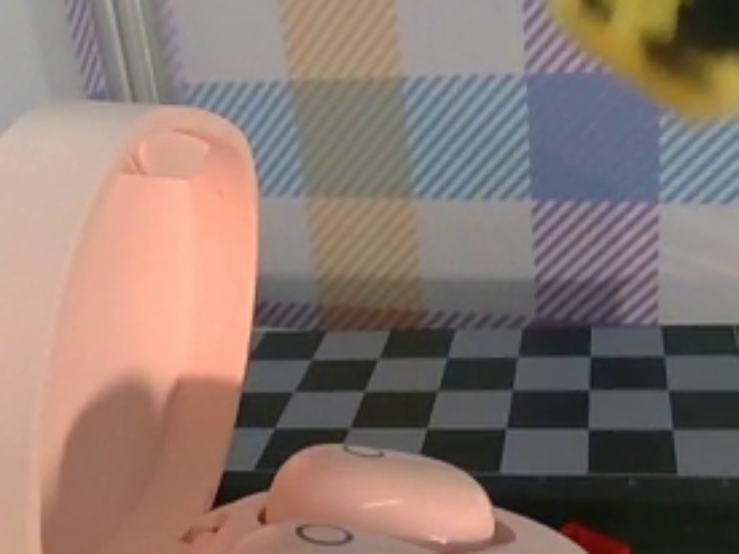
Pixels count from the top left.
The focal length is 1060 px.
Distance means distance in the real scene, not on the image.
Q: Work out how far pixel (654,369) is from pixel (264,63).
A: 0.383 m
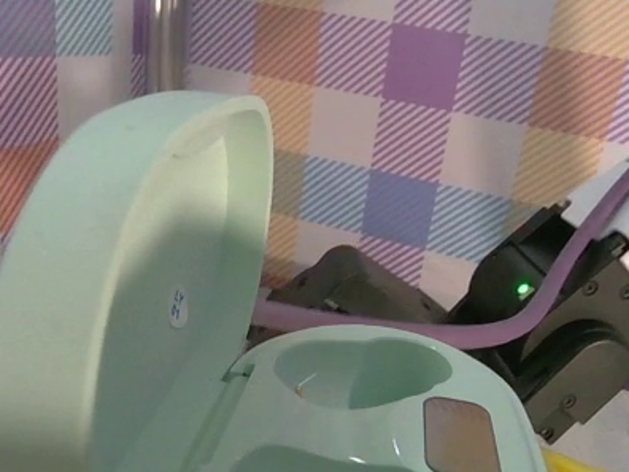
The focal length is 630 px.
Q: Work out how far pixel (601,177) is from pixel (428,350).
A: 0.233 m
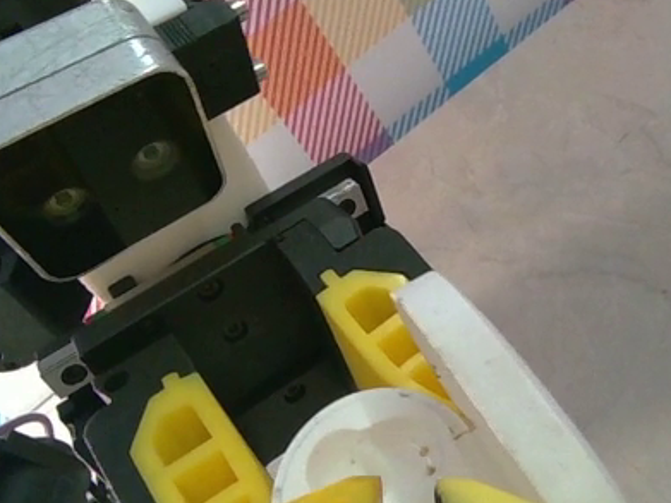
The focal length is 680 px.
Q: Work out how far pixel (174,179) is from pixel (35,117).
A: 0.029 m
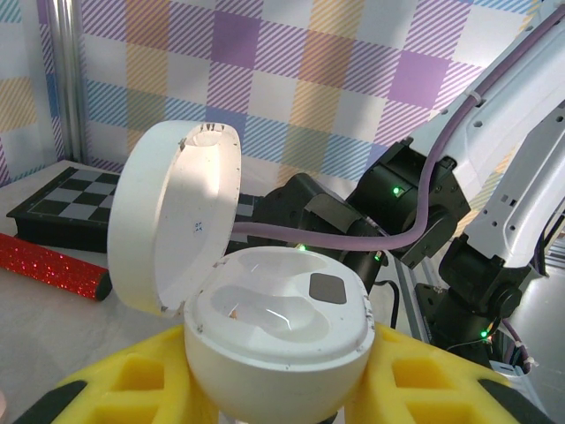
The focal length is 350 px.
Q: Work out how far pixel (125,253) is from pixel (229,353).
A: 0.040 m
